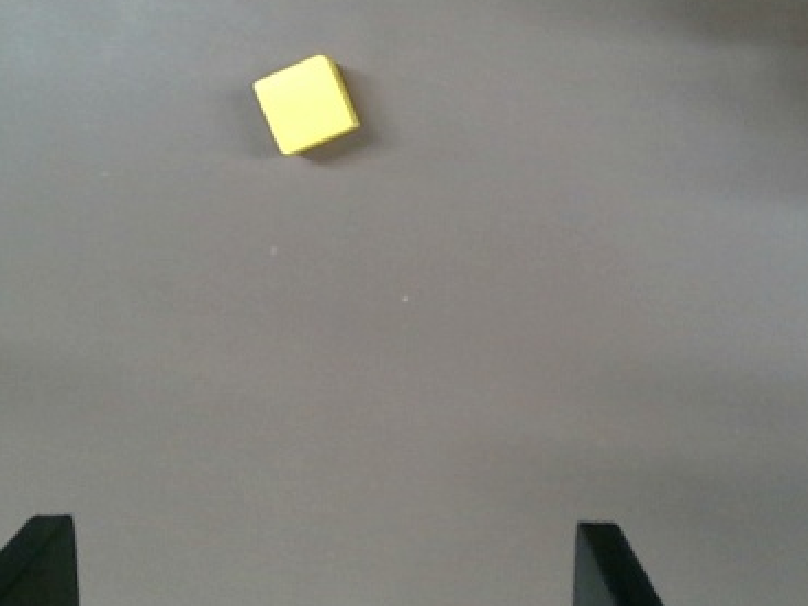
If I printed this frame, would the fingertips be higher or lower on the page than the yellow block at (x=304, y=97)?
lower

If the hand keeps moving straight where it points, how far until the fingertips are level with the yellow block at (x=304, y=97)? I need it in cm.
about 38.6 centimeters

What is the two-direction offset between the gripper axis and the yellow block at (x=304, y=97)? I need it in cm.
3.9 centimeters left; 10.2 centimeters up

